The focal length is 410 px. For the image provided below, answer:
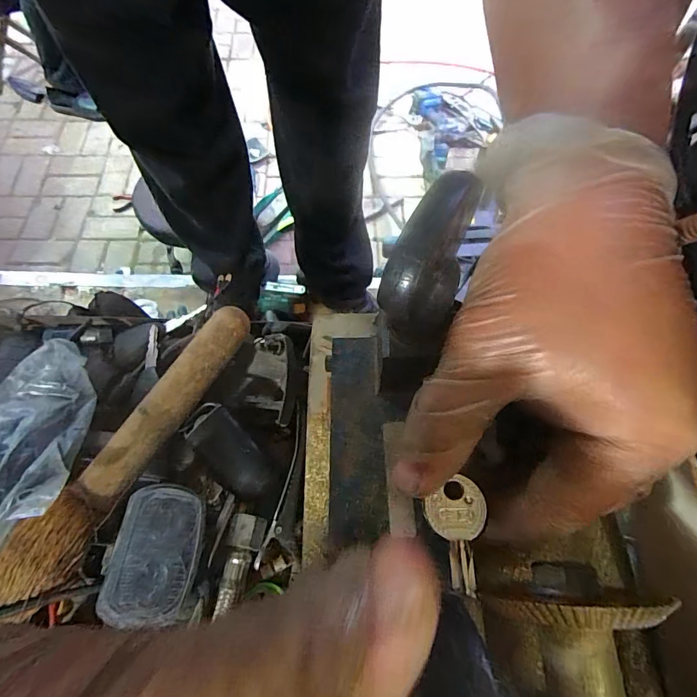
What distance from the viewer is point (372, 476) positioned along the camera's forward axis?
169 millimetres

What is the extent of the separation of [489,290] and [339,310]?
705 millimetres

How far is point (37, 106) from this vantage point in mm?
1568

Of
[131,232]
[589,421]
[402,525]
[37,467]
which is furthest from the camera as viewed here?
[131,232]

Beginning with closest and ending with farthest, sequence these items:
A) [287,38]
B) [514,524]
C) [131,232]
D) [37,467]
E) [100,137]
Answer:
[514,524], [37,467], [287,38], [131,232], [100,137]

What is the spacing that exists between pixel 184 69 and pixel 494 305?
58.1 centimetres

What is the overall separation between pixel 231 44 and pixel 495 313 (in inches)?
30.18

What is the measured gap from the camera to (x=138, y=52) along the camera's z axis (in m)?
0.477

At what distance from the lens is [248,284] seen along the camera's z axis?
2.591 ft

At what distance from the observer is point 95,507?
202mm

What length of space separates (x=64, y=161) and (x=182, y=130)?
4.108ft

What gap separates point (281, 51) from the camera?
517 mm

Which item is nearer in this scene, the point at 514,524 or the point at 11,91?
the point at 514,524

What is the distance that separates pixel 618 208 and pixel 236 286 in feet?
2.372

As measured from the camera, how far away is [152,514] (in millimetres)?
198

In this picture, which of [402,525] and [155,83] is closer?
[402,525]

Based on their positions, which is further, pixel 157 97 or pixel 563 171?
pixel 157 97

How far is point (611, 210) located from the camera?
11.5 cm

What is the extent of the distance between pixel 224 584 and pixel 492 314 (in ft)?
0.620

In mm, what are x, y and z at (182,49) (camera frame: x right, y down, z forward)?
(-203, -365, 498)

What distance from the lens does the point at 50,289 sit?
3.003 ft

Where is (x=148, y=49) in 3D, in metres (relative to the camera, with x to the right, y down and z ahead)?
(-0.235, -0.352, 0.480)

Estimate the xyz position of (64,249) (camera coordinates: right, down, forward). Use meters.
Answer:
(-0.910, -0.318, 1.305)
